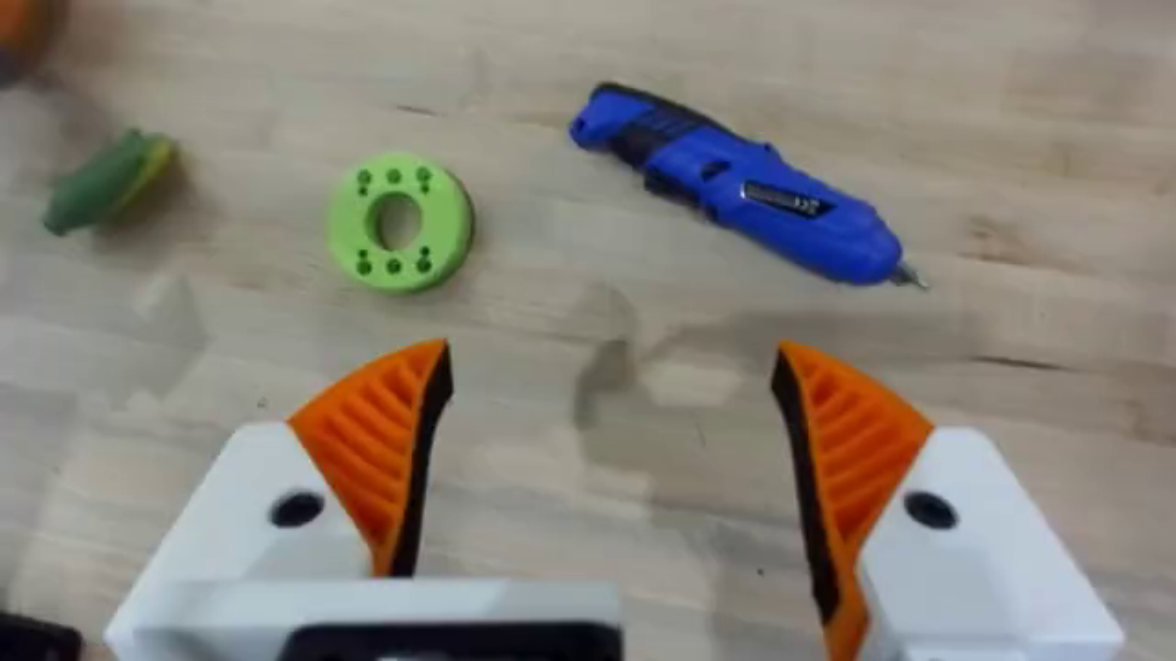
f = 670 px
Q: What would you say the width of the screwdriver is? No need to be exact.
A: The span of the screwdriver from edge to edge is 5 cm.
Q: wondering how long the screwdriver is
No need to be exact.
A: The object referred to as the screwdriver is roughly 22 cm long.
Q: What distance is the screwdriver from the camera at? No need to be exact.
A: Seen from the camera, the screwdriver lies at a depth of 39 cm.
